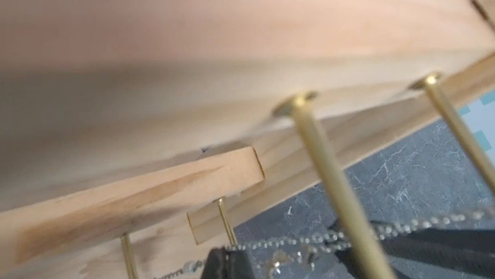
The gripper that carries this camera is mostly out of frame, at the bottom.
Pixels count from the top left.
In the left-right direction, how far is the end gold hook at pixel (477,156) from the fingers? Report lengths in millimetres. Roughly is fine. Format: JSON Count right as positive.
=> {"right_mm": 47}
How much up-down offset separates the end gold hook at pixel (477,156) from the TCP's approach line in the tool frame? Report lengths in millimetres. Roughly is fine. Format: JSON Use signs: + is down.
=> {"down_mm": -52}
